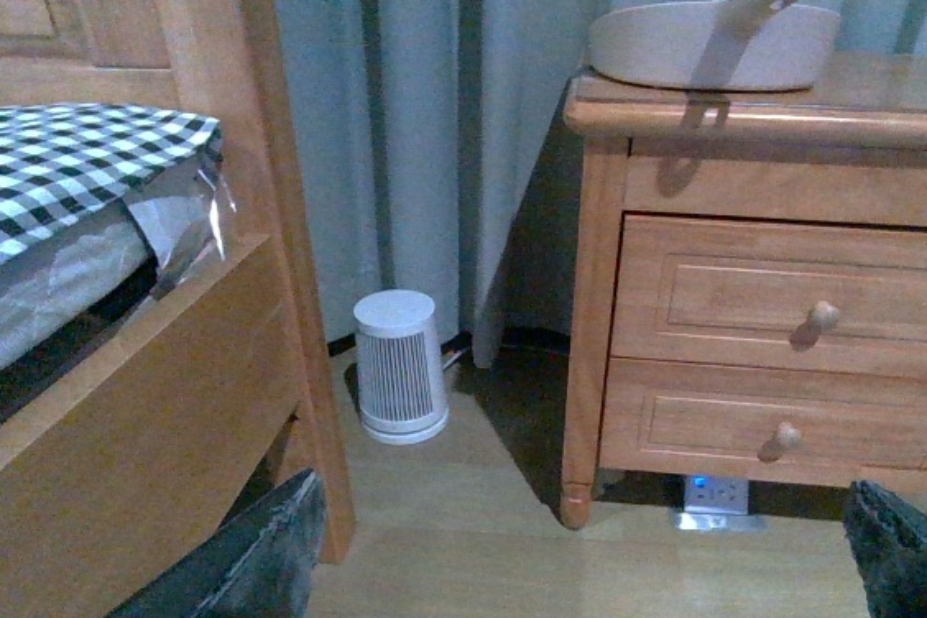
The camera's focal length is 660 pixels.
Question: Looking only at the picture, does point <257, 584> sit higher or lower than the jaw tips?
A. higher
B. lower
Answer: B

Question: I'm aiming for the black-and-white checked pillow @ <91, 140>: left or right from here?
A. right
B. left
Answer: B

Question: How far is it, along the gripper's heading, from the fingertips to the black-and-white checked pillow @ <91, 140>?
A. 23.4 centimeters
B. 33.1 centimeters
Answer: B

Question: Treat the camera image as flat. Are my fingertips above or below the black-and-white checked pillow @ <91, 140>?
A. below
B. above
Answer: A

